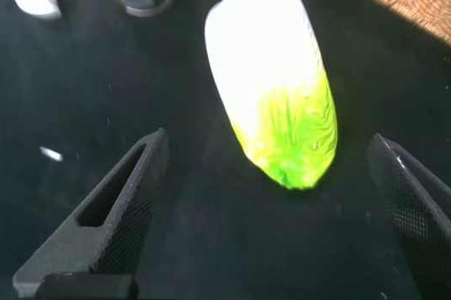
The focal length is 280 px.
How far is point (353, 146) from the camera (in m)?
0.269
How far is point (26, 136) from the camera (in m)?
0.264
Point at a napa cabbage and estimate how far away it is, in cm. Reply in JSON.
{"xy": [274, 93], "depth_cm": 19.6}
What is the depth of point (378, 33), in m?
0.249
